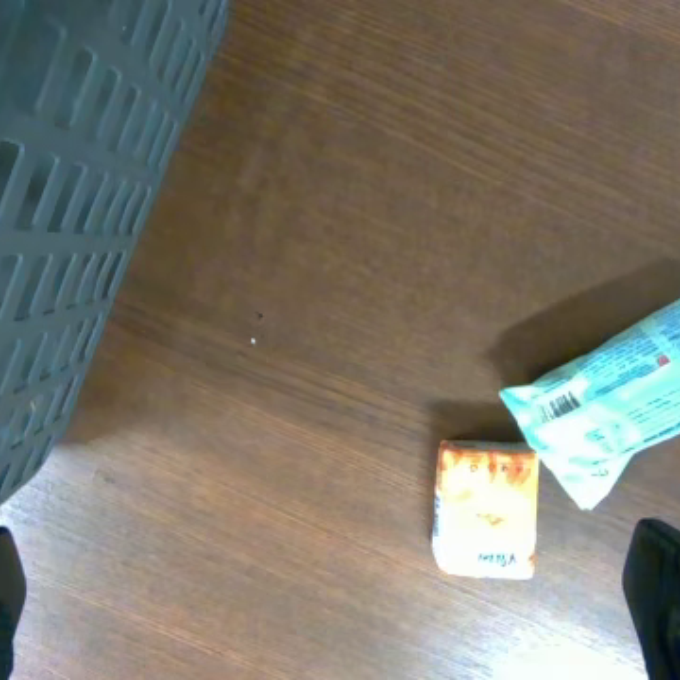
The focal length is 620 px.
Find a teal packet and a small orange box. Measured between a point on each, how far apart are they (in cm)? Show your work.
Teal packet: pixel (645, 393), depth ≈ 31.7 cm
Small orange box: pixel (486, 509), depth ≈ 34.5 cm
Gap in the image plane ≈ 10.1 cm
Depth gap = 34.5 − 31.7 = 2.8 cm
Distance = √(gap in the image plane² + depth gap²) = √(10.1² + 2.8²) = 10.5 cm
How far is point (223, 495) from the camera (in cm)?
38.5
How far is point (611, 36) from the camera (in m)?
0.339
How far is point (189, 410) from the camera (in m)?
0.381
